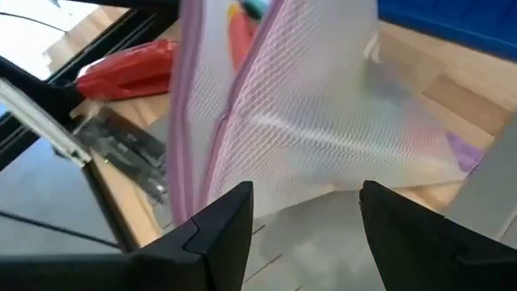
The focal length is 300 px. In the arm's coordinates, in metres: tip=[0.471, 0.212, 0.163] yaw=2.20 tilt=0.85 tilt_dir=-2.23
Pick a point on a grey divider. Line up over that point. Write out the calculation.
Grey divider: pixel (512, 203)
Going straight down, the gripper lands at: (354, 247)
Gap right in the image ≈ 0.126 m
Gap up in the image ≈ 0.029 m
Image right, in the arm's axes = (cos(yaw), sin(yaw)) = (cos(2.20), sin(2.20)) = (-0.589, 0.808)
Image up, in the arm's axes = (-sin(yaw), cos(yaw)) = (-0.808, -0.589)
Move = gap right * image right + gap up * image up = 0.126 * (-0.589, 0.808) + 0.029 * (-0.808, -0.589) = (-0.098, 0.085) m
Goal = tip + move = (0.471, 0.212) + (-0.098, 0.085) = (0.373, 0.297) m
Distance to move = sqrt((-0.098)^2 + 0.085^2) = 0.130 m
Lined up before moving (within 0.02 m)? 0.130 >= 0.02, so no
